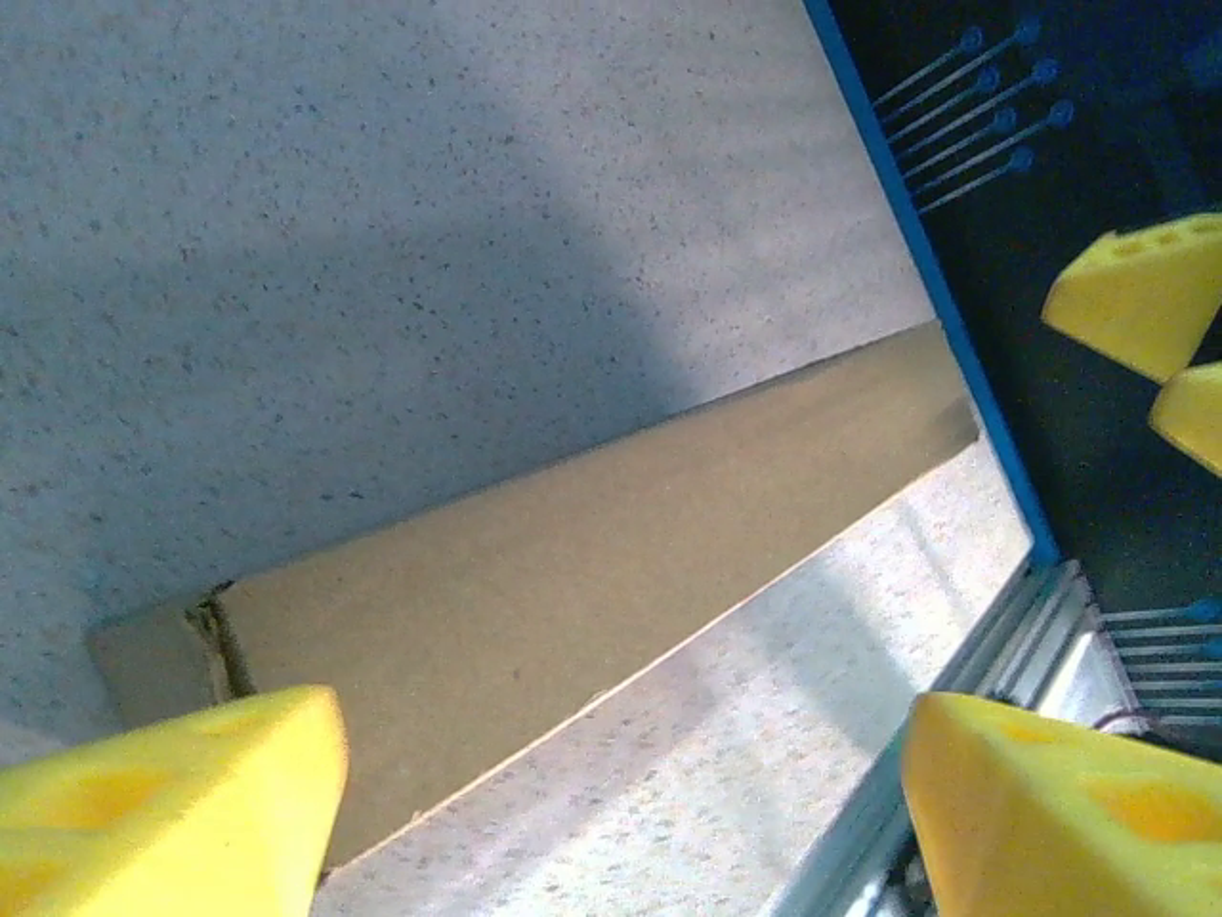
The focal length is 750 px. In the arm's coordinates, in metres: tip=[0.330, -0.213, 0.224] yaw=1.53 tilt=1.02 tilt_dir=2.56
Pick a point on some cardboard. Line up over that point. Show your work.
Cardboard: at (468, 625)
Going straight down, the gripper lands at: (437, 727)
Offset right in the picture ≈ 0.004 m
Offset up in the picture ≈ 0.018 m
Picture right, in the arm's axes = (cos(yaw), sin(yaw)) = (cos(1.53), sin(1.53)) = (0.041, 0.999)
Picture up, in the arm's axes = (-sin(yaw), cos(yaw)) = (-0.999, 0.041)
Move = offset right × picture right + offset up × picture up = 0.004 × (0.041, 0.999) + 0.018 × (-0.999, 0.041) = (-0.018, 0.005) m
Goal = tip + move = (0.330, -0.213) + (-0.018, 0.005) = (0.312, -0.208) m
Distance to move = √((-0.018)² + 0.005²) = 0.019 m
Lined up before the move (within 0.02 m)? 0.019 < 0.02, so yes
